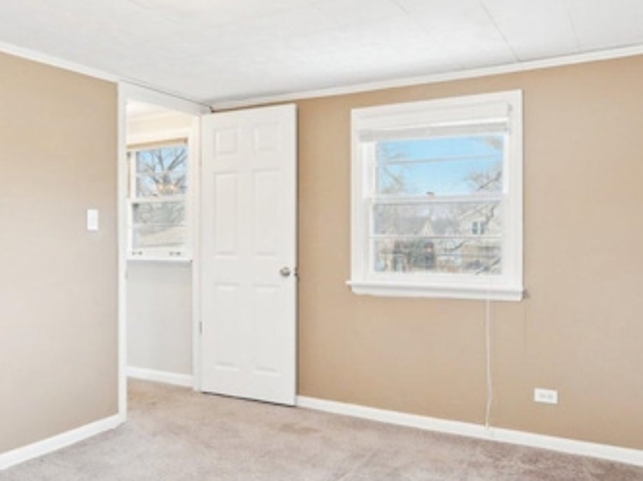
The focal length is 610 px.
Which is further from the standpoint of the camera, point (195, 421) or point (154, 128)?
point (154, 128)

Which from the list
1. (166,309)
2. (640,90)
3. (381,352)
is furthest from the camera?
(166,309)

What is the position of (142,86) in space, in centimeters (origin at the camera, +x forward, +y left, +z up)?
(426, 128, 110)

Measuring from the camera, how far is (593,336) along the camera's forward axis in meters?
3.69

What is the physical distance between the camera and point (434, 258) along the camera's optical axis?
166 inches

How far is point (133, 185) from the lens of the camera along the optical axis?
5559 mm

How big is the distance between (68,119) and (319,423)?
8.57 ft

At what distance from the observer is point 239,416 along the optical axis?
432 cm

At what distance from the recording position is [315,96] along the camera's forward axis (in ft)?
14.9

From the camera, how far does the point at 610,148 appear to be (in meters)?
3.65

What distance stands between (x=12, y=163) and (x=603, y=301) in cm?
353

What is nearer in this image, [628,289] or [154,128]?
[628,289]

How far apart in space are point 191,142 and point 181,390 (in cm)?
206

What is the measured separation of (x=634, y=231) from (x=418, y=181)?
1.35m

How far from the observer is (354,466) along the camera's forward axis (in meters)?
3.45

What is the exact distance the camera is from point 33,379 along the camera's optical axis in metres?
3.52

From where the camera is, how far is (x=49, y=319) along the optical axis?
361 centimetres

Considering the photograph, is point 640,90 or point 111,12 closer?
point 111,12

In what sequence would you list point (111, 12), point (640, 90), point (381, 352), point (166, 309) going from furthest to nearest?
point (166, 309)
point (381, 352)
point (640, 90)
point (111, 12)

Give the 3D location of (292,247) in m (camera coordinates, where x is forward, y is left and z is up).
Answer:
(4.55, 0.23, -0.05)

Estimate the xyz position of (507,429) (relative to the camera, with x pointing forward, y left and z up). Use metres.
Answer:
(3.92, -1.17, -1.20)

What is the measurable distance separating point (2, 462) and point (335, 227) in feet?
8.48

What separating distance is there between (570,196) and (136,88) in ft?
9.71
